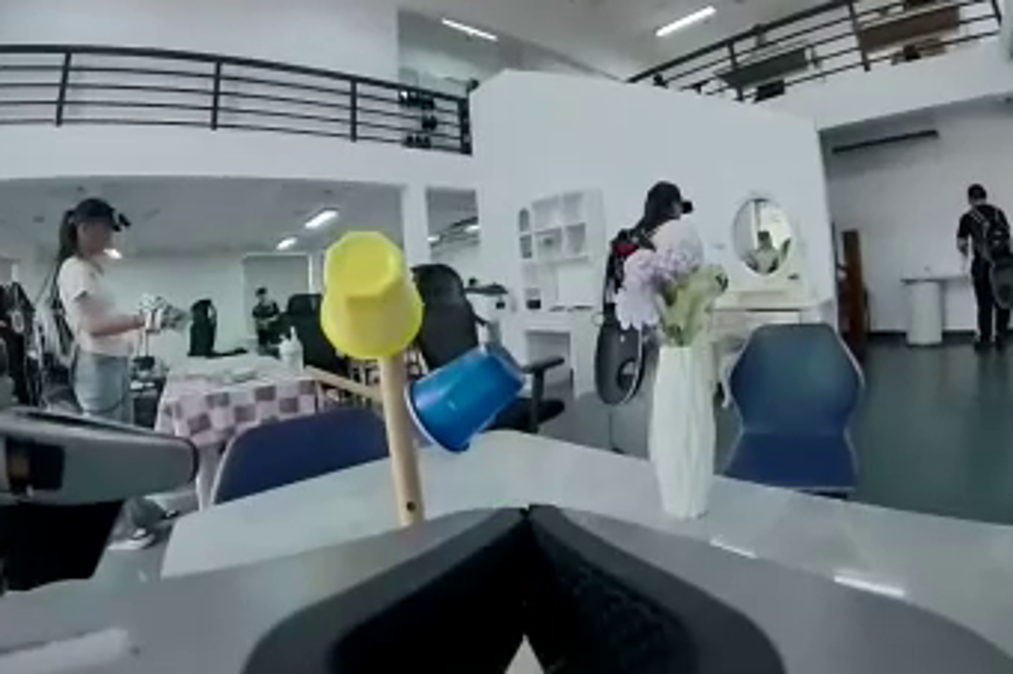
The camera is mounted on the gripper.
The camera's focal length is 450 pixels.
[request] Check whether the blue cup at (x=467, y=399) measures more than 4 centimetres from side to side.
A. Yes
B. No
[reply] A
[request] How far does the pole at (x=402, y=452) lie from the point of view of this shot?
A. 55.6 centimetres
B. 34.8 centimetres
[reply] B
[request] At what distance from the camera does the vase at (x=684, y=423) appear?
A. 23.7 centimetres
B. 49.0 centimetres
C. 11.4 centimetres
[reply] B
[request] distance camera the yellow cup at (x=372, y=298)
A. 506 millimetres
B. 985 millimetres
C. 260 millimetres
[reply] C
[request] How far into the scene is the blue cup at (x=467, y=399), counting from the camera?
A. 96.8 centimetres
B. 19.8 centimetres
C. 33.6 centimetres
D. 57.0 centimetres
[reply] C
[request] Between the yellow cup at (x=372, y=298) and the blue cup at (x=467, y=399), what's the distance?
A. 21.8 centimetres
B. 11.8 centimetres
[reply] B
